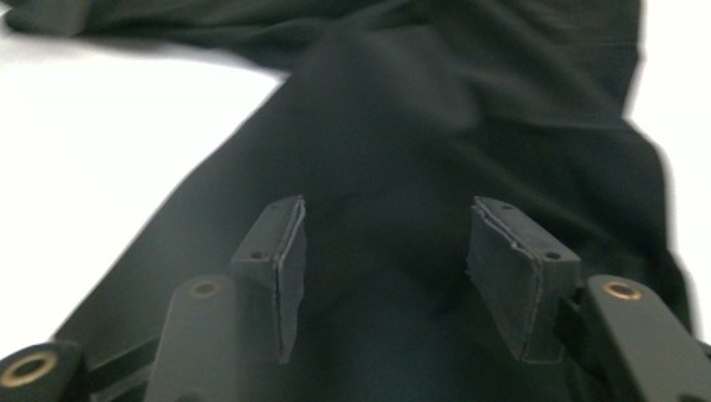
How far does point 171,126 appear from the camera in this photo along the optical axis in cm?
18.4

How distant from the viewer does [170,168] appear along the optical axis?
0.556ft

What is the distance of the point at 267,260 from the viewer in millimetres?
72

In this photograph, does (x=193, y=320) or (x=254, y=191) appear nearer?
(x=193, y=320)

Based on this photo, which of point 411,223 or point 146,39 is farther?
point 146,39

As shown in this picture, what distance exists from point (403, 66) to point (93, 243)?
0.16m

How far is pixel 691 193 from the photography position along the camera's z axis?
0.17m

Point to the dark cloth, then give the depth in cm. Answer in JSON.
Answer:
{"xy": [420, 108], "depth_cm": 16.5}

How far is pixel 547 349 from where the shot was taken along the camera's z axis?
6.9 centimetres

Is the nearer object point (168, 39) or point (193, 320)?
point (193, 320)

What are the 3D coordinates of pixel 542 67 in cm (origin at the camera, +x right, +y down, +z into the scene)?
(9.5, -6.7, 18.3)

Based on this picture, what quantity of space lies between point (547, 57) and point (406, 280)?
0.465ft

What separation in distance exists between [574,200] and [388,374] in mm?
110

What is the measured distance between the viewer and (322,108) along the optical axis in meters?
0.17

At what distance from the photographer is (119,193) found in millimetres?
161

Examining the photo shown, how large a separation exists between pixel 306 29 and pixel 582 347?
0.19 m

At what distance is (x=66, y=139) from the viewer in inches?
6.99

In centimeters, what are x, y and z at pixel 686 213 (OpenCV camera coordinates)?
(14.8, 0.6, 16.1)
